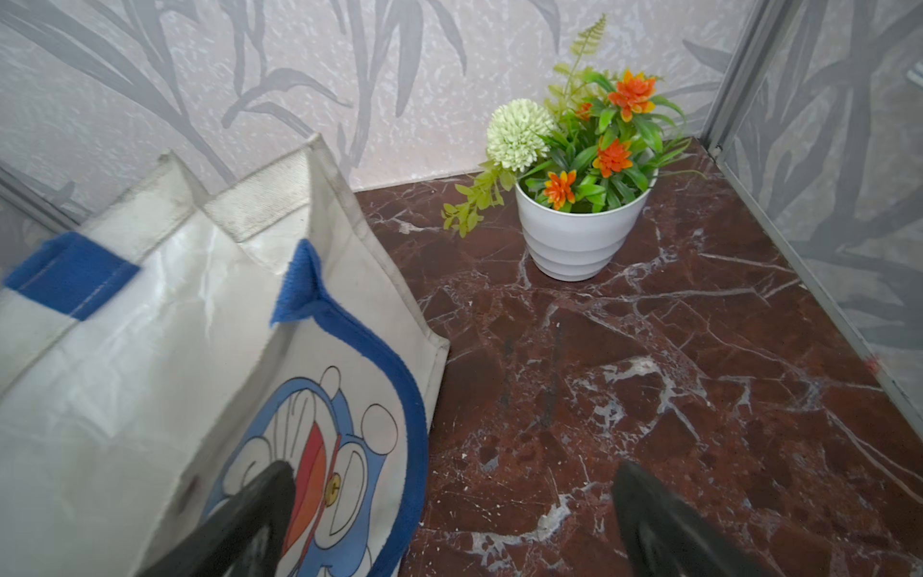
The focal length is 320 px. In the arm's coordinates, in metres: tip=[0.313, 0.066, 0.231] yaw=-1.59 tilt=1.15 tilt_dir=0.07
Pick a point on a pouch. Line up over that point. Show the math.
Pouch: pixel (125, 374)
Spot straight below the gripper: (505, 536)
Error right in the image ~ -0.215 m
Error up in the image ~ 0.067 m
Image right, in the arm's axes = (cos(yaw), sin(yaw)) = (cos(-1.59), sin(-1.59)) = (-0.019, -1.000)
Image up, in the arm's axes = (-sin(yaw), cos(yaw)) = (1.000, -0.019)
Move = error right * image right + error up * image up = -0.215 * (-0.019, -1.000) + 0.067 * (1.000, -0.019) = (0.071, 0.214) m
Goal = tip + move = (0.313, 0.066) + (0.071, 0.214) = (0.384, 0.280) m
Distance to move = sqrt(0.071**2 + 0.214**2) = 0.225 m
Lined up before moving (within 0.02 m)? 0.225 >= 0.02, so no
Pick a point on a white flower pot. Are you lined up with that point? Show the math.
White flower pot: pixel (579, 234)
Spot straight below the gripper: (505, 536)
Error right in the image ~ 0.095 m
Error up in the image ~ 0.207 m
Image right, in the arm's axes = (cos(yaw), sin(yaw)) = (cos(-1.59), sin(-1.59)) = (-0.019, -1.000)
Image up, in the arm's axes = (-sin(yaw), cos(yaw)) = (1.000, -0.019)
Move = error right * image right + error up * image up = 0.095 * (-0.019, -1.000) + 0.207 * (1.000, -0.019) = (0.205, -0.099) m
Goal = tip + move = (0.313, 0.066) + (0.205, -0.099) = (0.518, -0.033) m
Distance to move = sqrt(0.205**2 + (-0.099)**2) = 0.228 m
Lined up (within 0.02 m)? 0.228 >= 0.02, so no
